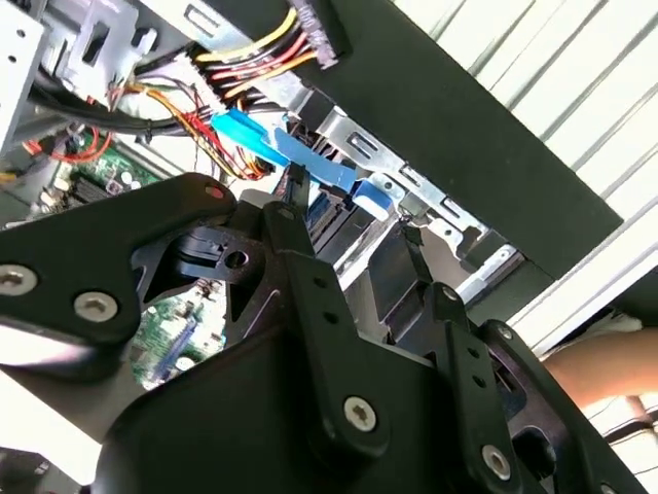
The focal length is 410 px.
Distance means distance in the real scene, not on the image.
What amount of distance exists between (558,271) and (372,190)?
87 millimetres

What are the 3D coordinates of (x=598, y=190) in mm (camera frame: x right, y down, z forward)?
(230, -46, 341)

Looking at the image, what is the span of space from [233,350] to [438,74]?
0.377 feet

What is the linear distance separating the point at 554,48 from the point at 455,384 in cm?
30.1

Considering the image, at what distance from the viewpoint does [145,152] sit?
1.058 ft

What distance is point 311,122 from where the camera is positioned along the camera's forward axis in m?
0.152

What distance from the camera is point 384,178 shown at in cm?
17.1

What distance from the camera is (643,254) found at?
0.371m

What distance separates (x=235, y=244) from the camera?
10.4 cm

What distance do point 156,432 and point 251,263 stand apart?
5.8cm

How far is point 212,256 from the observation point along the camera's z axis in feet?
0.336

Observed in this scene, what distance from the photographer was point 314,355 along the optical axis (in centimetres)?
7.0

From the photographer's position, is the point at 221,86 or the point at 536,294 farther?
the point at 536,294

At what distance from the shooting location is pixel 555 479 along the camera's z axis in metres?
0.086

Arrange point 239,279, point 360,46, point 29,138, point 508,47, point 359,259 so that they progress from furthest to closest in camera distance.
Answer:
point 508,47 → point 29,138 → point 359,259 → point 360,46 → point 239,279

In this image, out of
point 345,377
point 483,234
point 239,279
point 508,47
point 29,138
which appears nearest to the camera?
point 345,377

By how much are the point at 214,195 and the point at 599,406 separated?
579mm

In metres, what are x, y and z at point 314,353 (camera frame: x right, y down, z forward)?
(-0.002, 0.019, 0.070)

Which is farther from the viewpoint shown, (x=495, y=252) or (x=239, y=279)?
(x=495, y=252)

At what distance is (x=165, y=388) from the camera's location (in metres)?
0.061

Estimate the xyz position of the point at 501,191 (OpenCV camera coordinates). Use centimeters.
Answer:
(6.8, -2.1, 15.8)

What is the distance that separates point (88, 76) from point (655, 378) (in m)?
0.578

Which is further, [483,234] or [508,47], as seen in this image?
[508,47]
